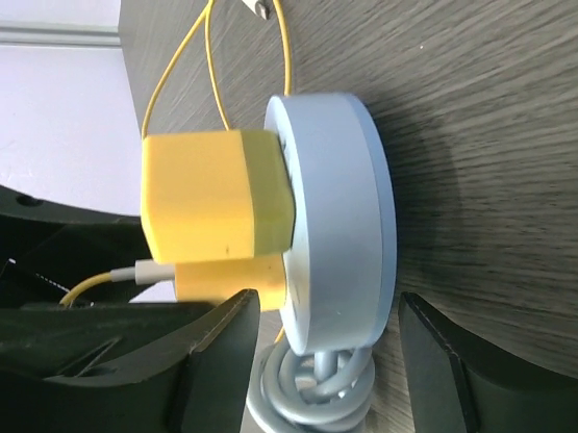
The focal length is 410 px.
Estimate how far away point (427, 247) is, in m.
0.15
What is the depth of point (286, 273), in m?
0.15
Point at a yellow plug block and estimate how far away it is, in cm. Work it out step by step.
Position in the image: (216, 192)
Opposite edges: (142, 200), (290, 192)
Apparent size = sqrt((290 - 142)^2 + (200 - 192)^2) = 148 px
Real size: about 4.4 cm
Distance from the camera = focal length * real size / apparent size = 410 * 4.4 / 148 = 12.2 cm
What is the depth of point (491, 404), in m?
0.06
